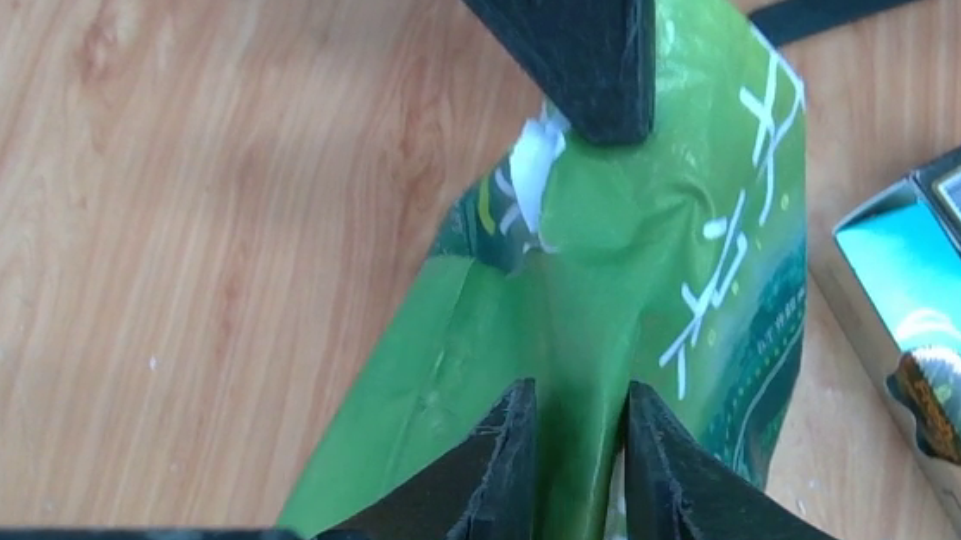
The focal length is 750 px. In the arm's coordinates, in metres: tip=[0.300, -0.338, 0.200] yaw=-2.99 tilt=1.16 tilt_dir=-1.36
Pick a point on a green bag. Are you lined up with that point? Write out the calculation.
Green bag: at (611, 276)
Where the gripper would land if lowered vertically: (579, 398)
Offset right in the image ≈ 0.006 m
Offset up in the image ≈ 0.022 m
Image right, in the arm's axes = (cos(yaw), sin(yaw)) = (cos(-2.99), sin(-2.99)) = (-0.989, -0.151)
Image up, in the arm's axes = (-sin(yaw), cos(yaw)) = (0.151, -0.989)
Move = offset right · image right + offset up · image up = 0.006 · (-0.989, -0.151) + 0.022 · (0.151, -0.989) = (-0.003, -0.023) m
Goal = tip + move = (0.300, -0.338) + (-0.003, -0.023) = (0.297, -0.361) m
Distance to move = √((-0.003)² + (-0.023)²) = 0.023 m
Lined up (within 0.02 m)? 0.023 ≥ 0.02, so no
